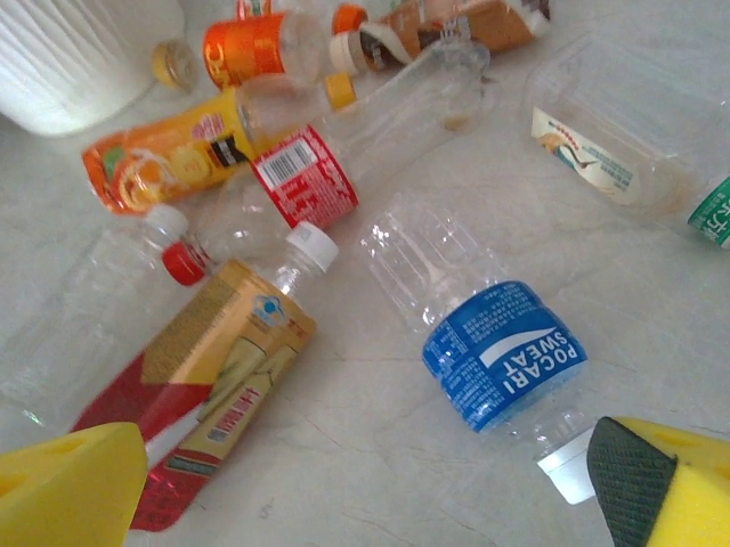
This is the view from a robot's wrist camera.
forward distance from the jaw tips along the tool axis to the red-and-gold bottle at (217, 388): 10.6 centimetres.
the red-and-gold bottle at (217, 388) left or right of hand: Left.
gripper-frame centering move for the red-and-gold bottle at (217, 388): Left by 7.3 centimetres, down by 7.6 centimetres.
